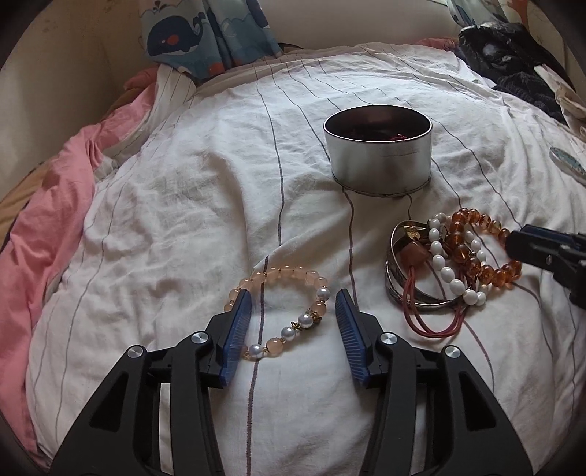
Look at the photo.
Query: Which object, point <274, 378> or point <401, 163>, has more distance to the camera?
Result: Point <401, 163>
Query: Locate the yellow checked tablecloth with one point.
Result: Not visible
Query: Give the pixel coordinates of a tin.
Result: <379, 154>
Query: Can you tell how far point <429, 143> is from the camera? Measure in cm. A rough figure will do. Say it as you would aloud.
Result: Fourteen centimetres
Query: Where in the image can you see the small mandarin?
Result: Small mandarin not visible
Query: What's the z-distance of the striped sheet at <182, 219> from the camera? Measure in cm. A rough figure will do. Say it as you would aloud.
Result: Nineteen centimetres
